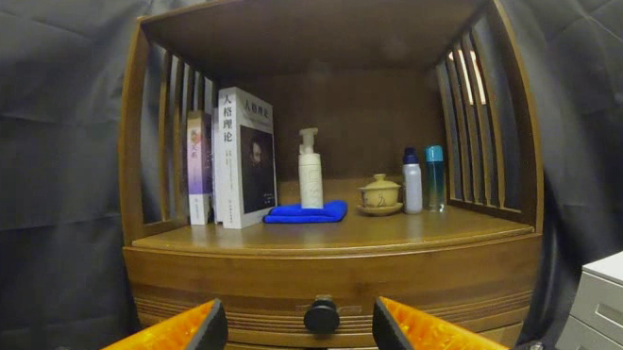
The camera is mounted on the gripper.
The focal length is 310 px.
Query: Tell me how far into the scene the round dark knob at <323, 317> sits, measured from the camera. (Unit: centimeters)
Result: It's roughly 29.1 cm from the lens.
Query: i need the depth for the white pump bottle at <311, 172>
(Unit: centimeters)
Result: Around 60.2 cm.
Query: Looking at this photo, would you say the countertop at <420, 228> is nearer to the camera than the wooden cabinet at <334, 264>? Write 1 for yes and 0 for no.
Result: 0
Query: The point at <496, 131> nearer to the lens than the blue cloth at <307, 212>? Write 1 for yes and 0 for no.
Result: 1
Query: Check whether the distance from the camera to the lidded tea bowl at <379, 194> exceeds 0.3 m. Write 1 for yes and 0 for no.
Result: 1
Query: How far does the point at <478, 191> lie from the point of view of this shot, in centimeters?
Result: 51.8 cm from the camera.
